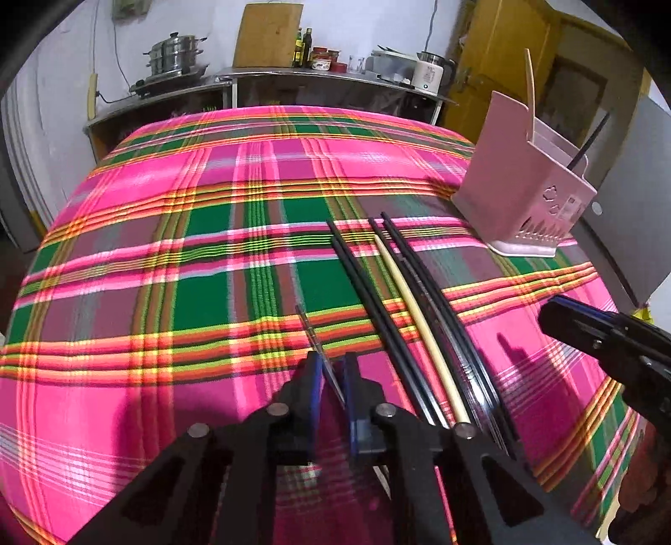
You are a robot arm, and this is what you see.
1. which is nearer, the thin metallic chopstick at (312, 331) or the spot at (339, 150)
thin metallic chopstick at (312, 331)
2. What is the depth value of the pink utensil holder at (524, 197) in inches? Number only.
6.5
3. closer to camera: the plaid tablecloth at (167, 235) or the metal counter at (318, 71)?
plaid tablecloth
